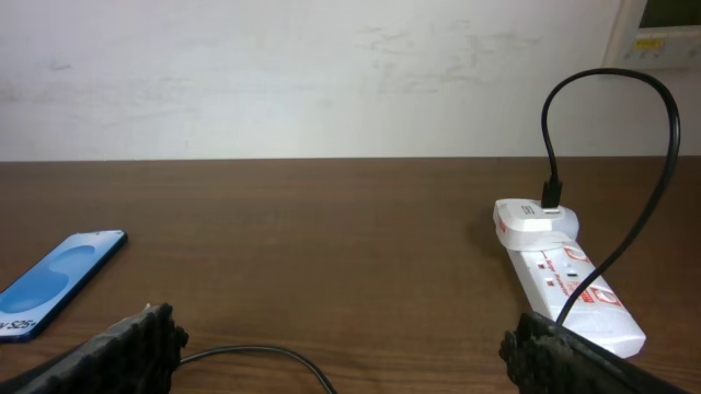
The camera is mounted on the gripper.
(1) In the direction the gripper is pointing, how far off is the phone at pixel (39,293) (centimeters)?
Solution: 20.3 cm
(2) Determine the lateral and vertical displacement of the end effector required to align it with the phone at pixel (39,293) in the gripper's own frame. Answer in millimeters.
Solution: 306 mm to the left, 162 mm down
